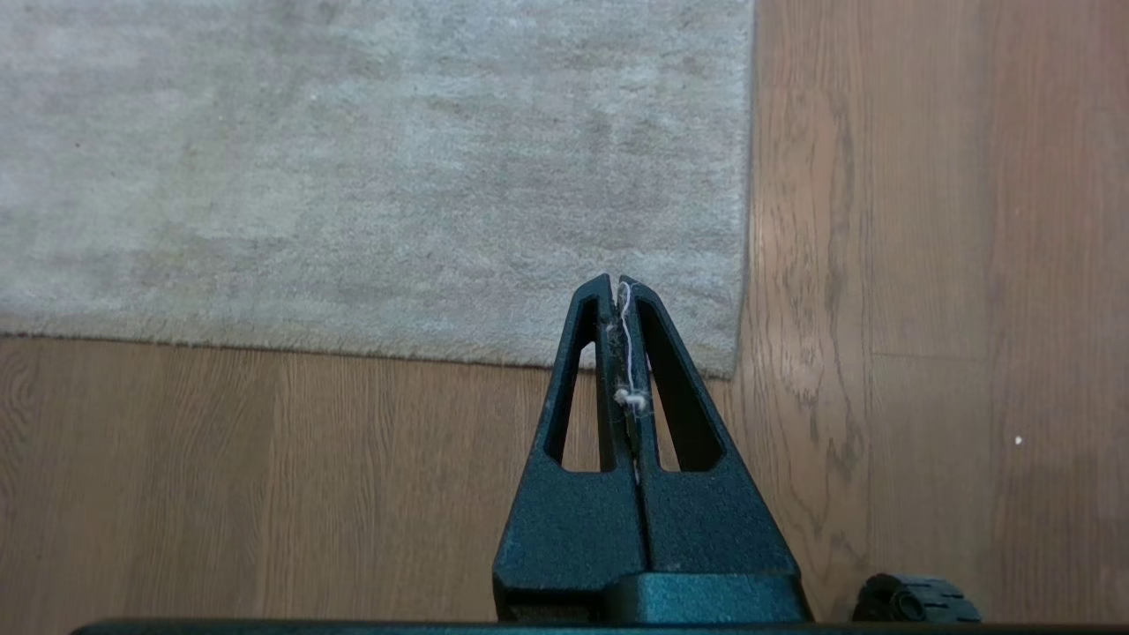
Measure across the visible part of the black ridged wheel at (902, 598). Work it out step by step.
Actual size ≈ 9.7 cm
Opposite edges: (859, 597), (967, 600)
Apparent size = √((967 − 859)² + (600 − 597)²) = 108 px
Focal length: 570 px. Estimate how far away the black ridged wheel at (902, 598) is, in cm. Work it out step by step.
Distance = focal length × actual size / apparent size = 570 × 9.7 / 108 = 51.2 cm
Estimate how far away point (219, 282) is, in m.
0.618
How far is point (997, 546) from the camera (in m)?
0.592
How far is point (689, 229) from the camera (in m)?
0.623
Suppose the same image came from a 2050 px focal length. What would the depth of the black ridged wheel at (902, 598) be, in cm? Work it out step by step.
Distance = focal length × actual size / apparent size = 2050 × 9.7 / 108 = 184.1 cm
